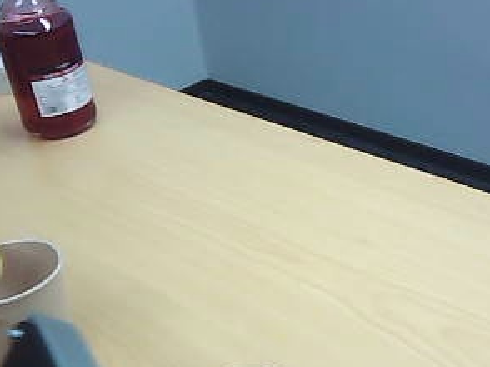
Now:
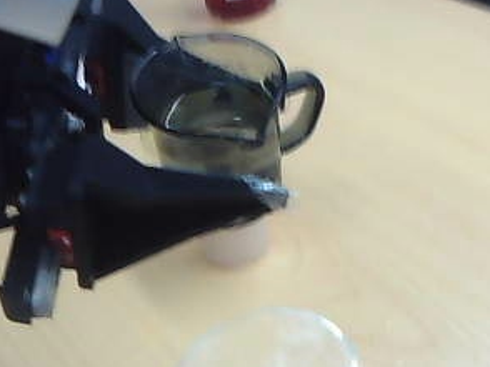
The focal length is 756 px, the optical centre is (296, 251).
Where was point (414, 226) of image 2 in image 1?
[227, 337]
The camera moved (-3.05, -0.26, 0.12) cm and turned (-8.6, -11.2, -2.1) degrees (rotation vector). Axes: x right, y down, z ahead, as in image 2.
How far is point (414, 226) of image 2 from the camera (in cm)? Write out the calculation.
Same point in image 1: (227, 337)
Lens distortion: small
Corrected for the turn = (227, 337) rotated by (8.6, 11.2, 2.1) degrees = (374, 223)
Disparity in x = 374 - 414 = -40 px
Pixels from centre = 374 - 296 = 78 px
Depth = (focal length * move right - pixels from centre * move ahead) / disparity = (756 * (-3.05) - 78 * 0.12) / (-40) = (-2305.8 - 9.36) / (-40) = -2315.16 / (-40) = 57.9 cm
